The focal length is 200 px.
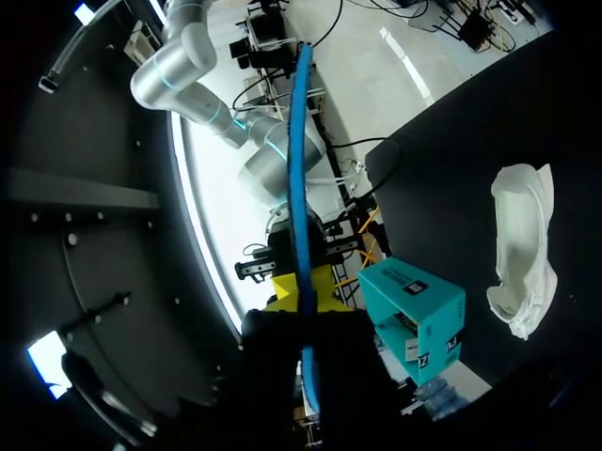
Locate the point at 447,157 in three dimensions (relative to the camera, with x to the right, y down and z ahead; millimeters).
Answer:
(285, -129, 308)

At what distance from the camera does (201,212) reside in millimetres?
2974

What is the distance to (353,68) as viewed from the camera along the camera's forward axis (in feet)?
5.106

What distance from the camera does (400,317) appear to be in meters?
0.713

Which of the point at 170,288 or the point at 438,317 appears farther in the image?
the point at 170,288

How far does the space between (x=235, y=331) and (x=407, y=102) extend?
3655mm

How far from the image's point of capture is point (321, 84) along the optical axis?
2.453m

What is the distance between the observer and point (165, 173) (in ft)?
8.666

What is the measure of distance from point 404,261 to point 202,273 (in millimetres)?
2888

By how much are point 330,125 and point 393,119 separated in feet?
5.220

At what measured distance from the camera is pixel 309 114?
3076 mm

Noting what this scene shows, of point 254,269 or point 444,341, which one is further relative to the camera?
point 444,341

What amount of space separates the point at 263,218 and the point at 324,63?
2.510 metres

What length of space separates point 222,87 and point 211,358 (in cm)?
492.2

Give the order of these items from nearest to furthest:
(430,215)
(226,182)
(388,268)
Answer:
(430,215)
(388,268)
(226,182)

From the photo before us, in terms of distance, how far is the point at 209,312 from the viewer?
9.153ft

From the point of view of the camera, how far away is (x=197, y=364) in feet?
7.208

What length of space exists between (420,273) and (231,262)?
9.960 ft

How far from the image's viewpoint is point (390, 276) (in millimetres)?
575

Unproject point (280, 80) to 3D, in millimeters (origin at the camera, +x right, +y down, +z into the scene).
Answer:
(-432, -2509, 2856)

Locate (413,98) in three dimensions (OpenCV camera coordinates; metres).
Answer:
(0.789, -0.899, 1.079)

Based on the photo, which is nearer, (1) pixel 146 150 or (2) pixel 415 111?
(2) pixel 415 111

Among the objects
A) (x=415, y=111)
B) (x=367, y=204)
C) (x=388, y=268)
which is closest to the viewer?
(x=388, y=268)
